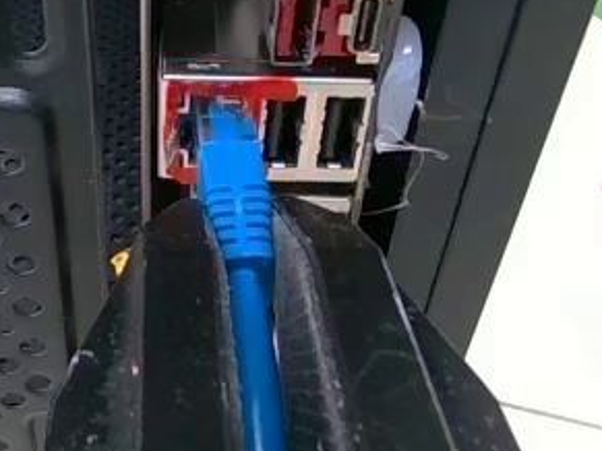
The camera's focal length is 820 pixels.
(1) Where in the image can you see a red-framed port?
Solution: (178, 96)
